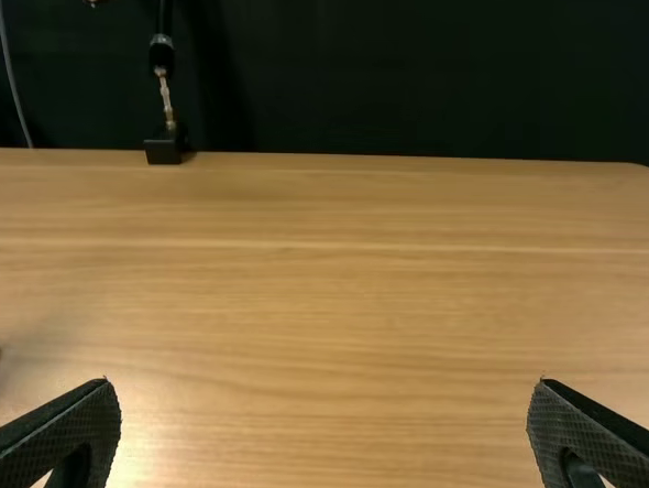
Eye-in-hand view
Estimate how far from the lens the spot at pixel (90, 183) is. Report lengths in inches.
21.2 in

depth of the spot at pixel (352, 170)
Report lengths in inches.
23.1 in

What is the depth value of the spot at pixel (567, 457)? Report lengths in inches.
3.2 in

